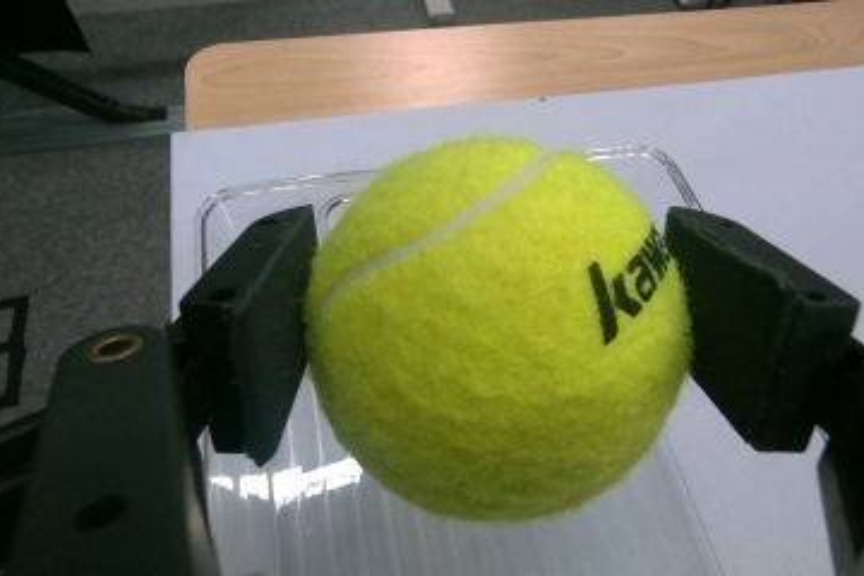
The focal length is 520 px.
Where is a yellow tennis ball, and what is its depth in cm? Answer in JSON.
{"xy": [498, 327], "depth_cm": 5.9}
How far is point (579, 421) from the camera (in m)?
0.062
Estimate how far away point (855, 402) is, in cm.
7.2
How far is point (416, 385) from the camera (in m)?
0.062
